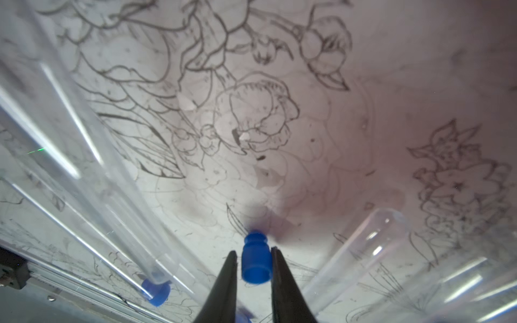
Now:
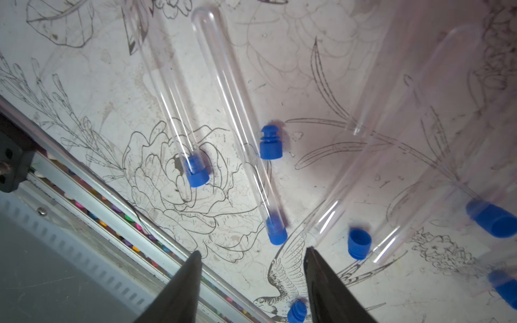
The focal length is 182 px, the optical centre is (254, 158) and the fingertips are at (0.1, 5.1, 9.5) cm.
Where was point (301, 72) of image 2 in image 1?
[223, 226]
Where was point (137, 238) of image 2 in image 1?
[133, 313]
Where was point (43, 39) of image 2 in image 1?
out of view
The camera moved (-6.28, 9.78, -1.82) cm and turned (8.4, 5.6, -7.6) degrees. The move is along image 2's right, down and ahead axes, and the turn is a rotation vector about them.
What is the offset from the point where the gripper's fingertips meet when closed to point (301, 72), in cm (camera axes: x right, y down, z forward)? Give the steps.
Same point in image 1: (223, 226)
Lens distortion: small
Without the rotation = (223, 226) rotated by (-8.4, -5.6, 7.6) degrees = (190, 254)
Shift in y = 254 - 72 = 182 px
Pixels from centre = 254 - 158 = 96 px
Depth = (focal length * move down - pixels from centre * move ahead) / shift = (182 * 9.78 - 96 * (-1.82)) / 182 = (1779.96 - (-174.72)) / 182 = 1954.68 / 182 = 10.7 cm
Right of the camera: about 2.8 cm
Down from the camera: about -4.8 cm
Offset = (right, down, depth) - fingertips = (2.8, -4.8, 10.7) - (0.1, 5.1, 9.5) = (2.7, -9.9, 1.2) cm
Between the fingers? no
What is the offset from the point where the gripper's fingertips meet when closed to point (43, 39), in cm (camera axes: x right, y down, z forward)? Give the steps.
Same point in image 1: out of view, so can't triangulate
Depth by eye: about 12.9 cm
Right of the camera: about -15.0 cm
Down from the camera: about -7.9 cm
Offset = (right, down, depth) - fingertips = (-15.0, -7.9, 12.9) - (0.1, 5.1, 9.5) = (-15.1, -13.0, 3.4) cm
Between the fingers? no
